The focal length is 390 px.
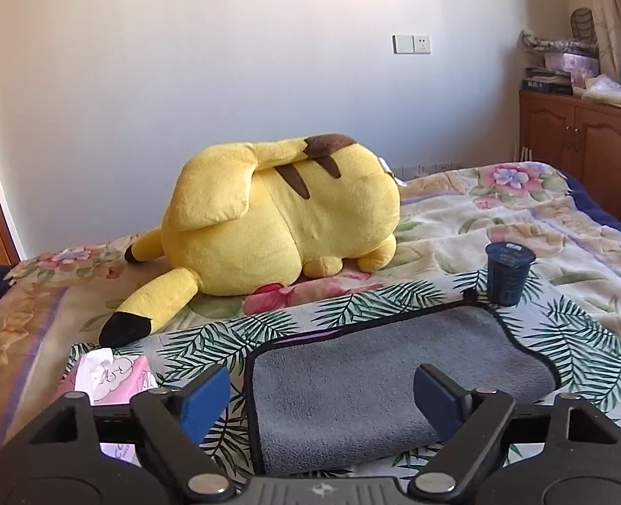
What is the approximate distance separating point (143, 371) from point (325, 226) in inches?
13.12

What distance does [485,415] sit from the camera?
79 millimetres

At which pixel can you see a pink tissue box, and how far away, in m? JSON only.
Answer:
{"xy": [114, 379], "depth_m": 0.312}

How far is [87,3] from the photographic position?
43.18 inches

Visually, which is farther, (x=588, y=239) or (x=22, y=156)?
(x=22, y=156)

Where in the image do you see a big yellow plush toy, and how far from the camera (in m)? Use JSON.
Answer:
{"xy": [280, 218], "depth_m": 0.557}

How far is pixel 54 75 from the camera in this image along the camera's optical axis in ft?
3.90

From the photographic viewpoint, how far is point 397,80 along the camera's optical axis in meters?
1.46

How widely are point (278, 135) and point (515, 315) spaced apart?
125.5 centimetres

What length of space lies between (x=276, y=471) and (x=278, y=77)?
1.42 m

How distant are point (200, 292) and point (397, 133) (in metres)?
1.27

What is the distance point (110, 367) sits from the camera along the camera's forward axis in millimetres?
323

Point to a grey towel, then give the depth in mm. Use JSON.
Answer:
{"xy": [372, 383], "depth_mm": 343}

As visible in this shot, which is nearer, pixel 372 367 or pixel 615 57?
pixel 372 367

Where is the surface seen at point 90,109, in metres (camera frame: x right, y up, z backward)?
(-0.887, 0.589, -1.287)

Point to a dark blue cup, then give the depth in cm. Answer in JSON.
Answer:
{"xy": [506, 272], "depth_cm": 42.0}

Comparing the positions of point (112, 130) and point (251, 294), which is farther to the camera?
point (112, 130)

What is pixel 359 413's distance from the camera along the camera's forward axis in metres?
0.31

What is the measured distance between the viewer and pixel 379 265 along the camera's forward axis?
611mm

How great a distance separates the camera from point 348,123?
151.0cm

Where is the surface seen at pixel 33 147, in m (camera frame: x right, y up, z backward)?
(-1.183, 0.471, -1.285)
